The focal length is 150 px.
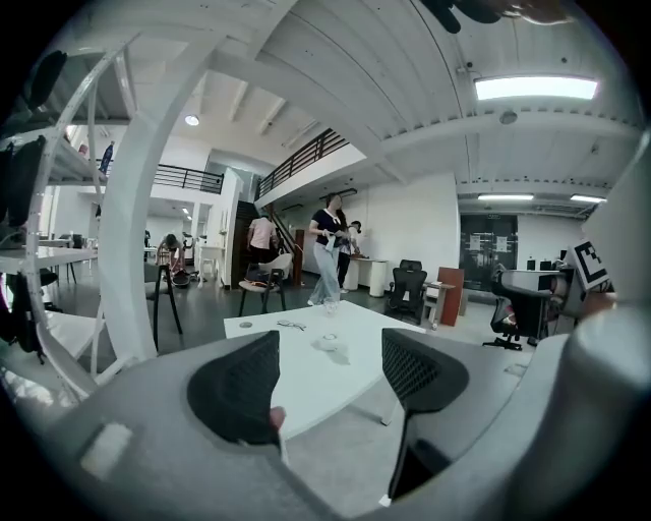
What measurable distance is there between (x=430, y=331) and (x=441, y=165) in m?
2.896

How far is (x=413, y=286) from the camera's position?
2.206 meters

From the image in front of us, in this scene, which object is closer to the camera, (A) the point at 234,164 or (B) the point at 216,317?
(B) the point at 216,317

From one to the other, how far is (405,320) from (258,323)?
2.551 metres

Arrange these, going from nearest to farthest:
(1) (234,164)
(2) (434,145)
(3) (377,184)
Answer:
(2) (434,145)
(3) (377,184)
(1) (234,164)

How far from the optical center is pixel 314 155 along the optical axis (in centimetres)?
334.6

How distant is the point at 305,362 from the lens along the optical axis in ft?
1.398

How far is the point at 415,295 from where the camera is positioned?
2217 millimetres

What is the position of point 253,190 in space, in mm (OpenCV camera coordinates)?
(-3234, -2777, 5958)

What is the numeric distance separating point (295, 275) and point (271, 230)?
114.3 cm

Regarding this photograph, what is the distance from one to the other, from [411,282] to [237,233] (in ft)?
10.028

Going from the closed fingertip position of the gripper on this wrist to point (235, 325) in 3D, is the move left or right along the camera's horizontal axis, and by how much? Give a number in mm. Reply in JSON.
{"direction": "left", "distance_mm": 423}

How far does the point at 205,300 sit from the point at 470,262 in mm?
6518

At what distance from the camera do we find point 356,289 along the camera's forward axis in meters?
3.522

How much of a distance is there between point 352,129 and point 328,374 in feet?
7.428

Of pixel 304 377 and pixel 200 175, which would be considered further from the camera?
pixel 200 175

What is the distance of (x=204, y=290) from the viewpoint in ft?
7.221

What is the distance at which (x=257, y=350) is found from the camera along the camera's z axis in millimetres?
65

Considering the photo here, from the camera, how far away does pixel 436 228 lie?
8.301 ft

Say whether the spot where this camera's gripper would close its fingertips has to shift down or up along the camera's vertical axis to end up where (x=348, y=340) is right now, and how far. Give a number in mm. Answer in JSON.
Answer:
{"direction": "down", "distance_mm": 299}

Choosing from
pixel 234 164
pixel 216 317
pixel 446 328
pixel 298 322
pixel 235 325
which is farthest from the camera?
pixel 234 164

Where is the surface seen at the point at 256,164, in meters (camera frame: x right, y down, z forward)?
(-3.091, -3.908, 5.687)

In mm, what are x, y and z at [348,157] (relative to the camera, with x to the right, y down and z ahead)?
(343, -1709, 2402)

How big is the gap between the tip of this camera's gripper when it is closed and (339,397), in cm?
35.2

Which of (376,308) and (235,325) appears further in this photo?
(376,308)

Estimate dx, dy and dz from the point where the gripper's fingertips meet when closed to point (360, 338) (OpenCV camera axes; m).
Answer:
(0.128, 0.302, 0.489)

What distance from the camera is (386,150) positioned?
6.480 ft
